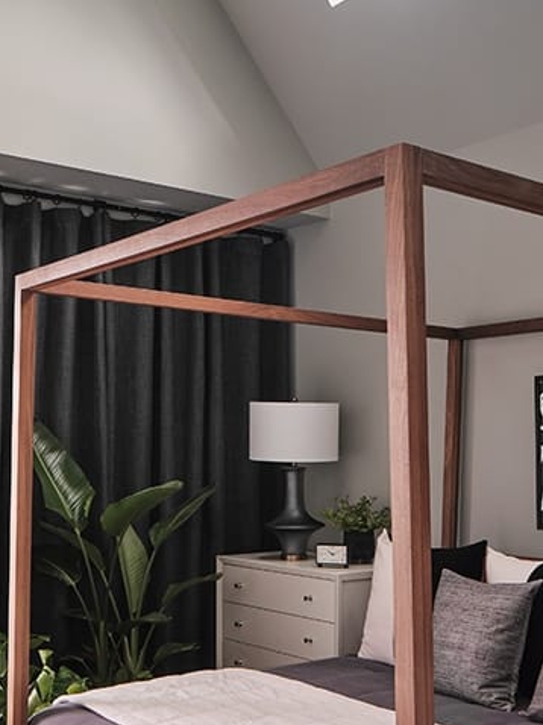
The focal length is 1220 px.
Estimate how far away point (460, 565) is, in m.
4.266
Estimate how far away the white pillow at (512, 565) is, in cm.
416.8
